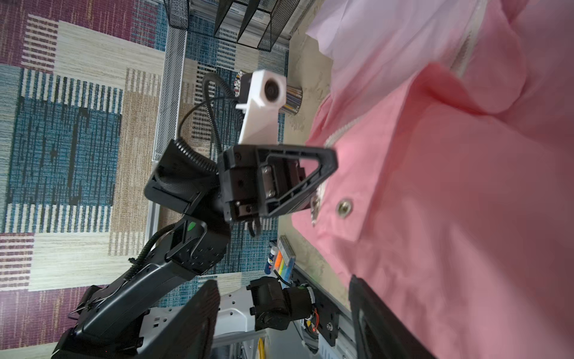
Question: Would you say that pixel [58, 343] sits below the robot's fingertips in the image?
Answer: yes

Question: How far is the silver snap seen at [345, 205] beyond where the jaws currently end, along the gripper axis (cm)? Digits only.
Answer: 5.9

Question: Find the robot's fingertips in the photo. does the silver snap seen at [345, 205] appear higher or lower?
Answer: higher

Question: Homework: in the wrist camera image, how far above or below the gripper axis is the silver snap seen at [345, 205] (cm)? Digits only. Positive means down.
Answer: -0.6

